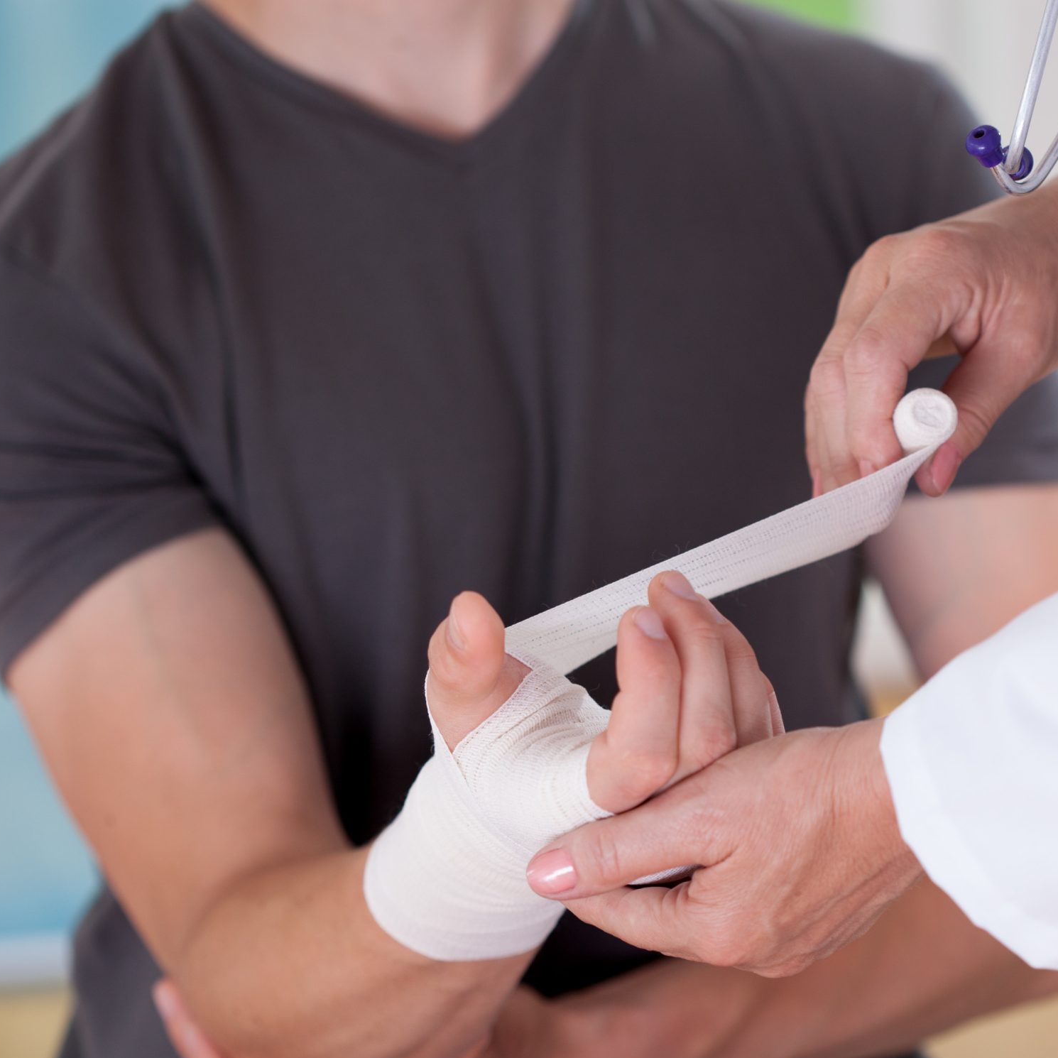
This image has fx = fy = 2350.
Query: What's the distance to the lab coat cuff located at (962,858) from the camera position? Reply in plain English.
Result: Around 101.0 centimetres.
